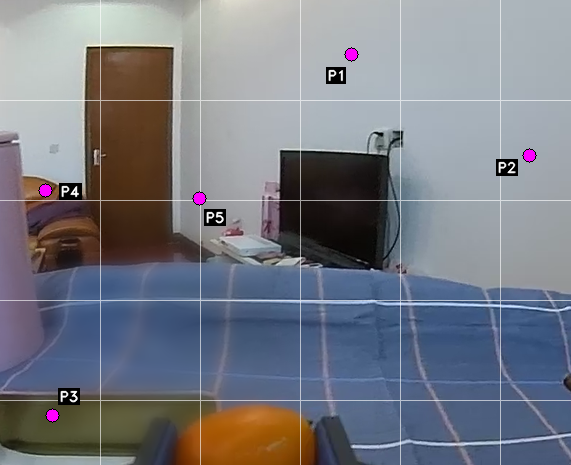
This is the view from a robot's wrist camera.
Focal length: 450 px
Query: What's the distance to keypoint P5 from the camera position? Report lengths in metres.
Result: 3.85 m.
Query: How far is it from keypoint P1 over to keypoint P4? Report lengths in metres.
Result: 2.75 m.
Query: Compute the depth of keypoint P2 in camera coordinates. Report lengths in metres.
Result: 1.20 m.
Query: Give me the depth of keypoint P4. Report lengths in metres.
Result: 3.37 m.
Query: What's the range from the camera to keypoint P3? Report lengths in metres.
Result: 0.22 m.
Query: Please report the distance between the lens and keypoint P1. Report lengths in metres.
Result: 1.94 m.
